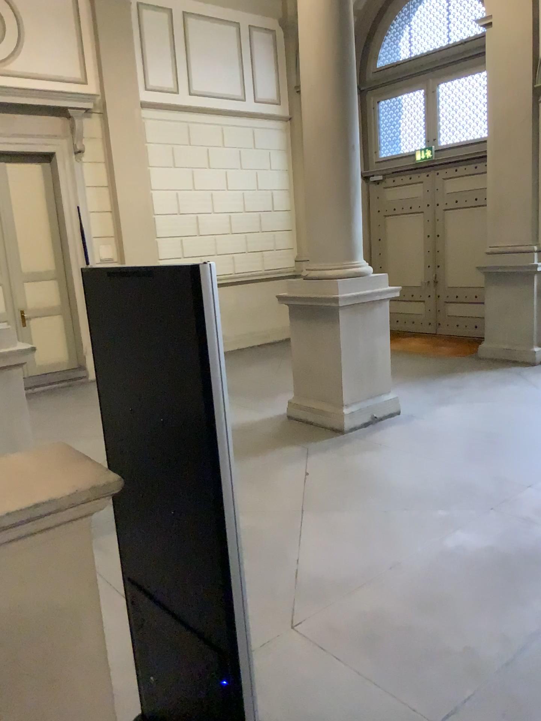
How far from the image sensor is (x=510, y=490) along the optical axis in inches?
166

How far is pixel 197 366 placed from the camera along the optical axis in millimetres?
1570

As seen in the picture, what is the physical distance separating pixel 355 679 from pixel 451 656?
446 mm

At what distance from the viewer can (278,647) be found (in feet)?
9.10

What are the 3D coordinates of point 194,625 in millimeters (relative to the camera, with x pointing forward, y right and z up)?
(1869, -241, -833)

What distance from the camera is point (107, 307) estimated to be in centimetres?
194

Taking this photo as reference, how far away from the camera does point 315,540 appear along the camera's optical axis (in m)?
3.71

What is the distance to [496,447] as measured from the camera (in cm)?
495

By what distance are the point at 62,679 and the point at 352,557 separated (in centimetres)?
219

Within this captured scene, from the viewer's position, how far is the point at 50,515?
4.80 ft

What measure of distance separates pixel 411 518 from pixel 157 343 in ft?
9.00

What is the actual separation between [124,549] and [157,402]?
0.70 metres

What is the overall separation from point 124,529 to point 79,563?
22.5 inches

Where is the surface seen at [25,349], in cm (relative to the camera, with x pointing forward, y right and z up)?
(389, -160, 6)

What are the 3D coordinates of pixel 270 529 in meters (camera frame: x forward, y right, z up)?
(3.90, -0.01, -1.11)

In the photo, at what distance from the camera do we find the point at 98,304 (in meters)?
1.97

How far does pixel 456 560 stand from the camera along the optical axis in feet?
11.1
